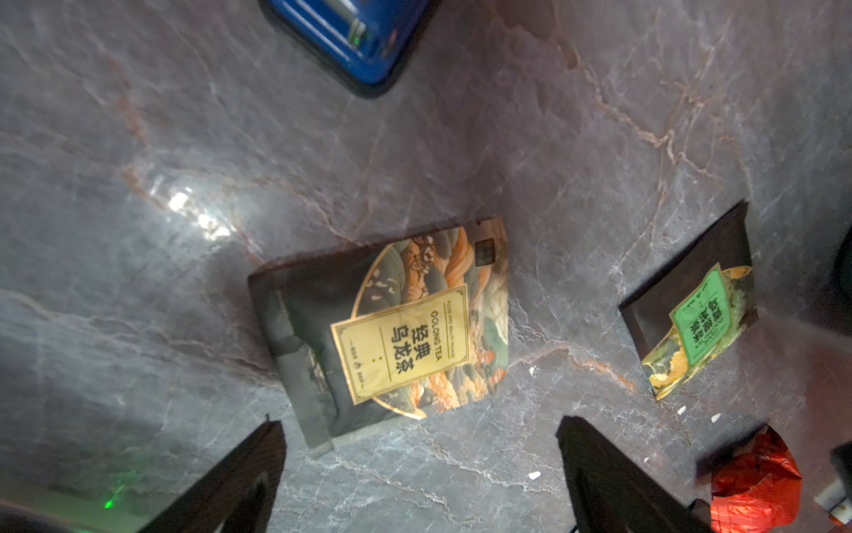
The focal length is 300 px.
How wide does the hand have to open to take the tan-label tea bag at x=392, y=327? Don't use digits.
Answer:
Three inches.
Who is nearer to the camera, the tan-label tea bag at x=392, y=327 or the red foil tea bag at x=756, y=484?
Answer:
The tan-label tea bag.
